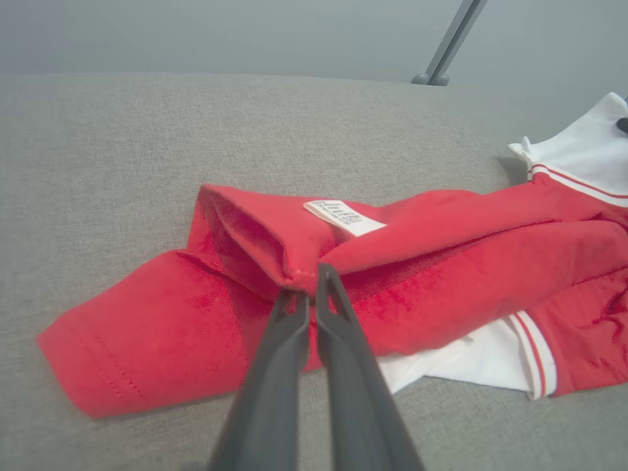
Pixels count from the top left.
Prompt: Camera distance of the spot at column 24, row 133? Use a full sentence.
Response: Measured from the camera, the spot at column 24, row 133 is 7.9 in away.

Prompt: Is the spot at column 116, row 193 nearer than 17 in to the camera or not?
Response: yes

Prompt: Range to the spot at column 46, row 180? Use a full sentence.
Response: The camera's distance to the spot at column 46, row 180 comes out to 7.1 in.

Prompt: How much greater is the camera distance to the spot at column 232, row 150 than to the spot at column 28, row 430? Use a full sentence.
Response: Relative to the camera, the spot at column 232, row 150 is deeper than the spot at column 28, row 430 by 5.3 in.

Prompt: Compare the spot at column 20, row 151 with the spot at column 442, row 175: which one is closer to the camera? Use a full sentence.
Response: Comparing the spot at column 20, row 151 and the spot at column 442, row 175, the smaller distance from the camera belongs to the spot at column 20, row 151.

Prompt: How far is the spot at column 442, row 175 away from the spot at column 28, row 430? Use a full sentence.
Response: Measured point to point, the spot at column 442, row 175 and the spot at column 28, row 430 are 13.0 in apart.

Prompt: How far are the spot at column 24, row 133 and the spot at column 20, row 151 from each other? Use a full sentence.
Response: From the spot at column 24, row 133 to the spot at column 20, row 151 it is 0.7 in.

